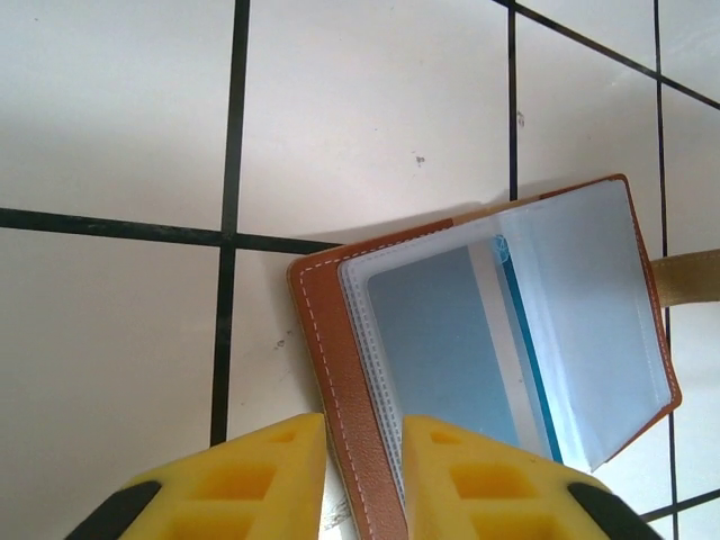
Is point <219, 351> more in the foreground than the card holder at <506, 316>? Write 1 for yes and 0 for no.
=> 1
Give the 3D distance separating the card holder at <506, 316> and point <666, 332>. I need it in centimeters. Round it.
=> Just about 11 cm.
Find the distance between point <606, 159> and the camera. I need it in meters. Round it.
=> 0.19 m or so.
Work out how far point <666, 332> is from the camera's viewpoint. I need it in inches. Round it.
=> That's 8 in.
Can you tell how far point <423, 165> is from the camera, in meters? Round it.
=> That's 0.14 m.
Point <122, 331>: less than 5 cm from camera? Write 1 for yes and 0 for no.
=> 0
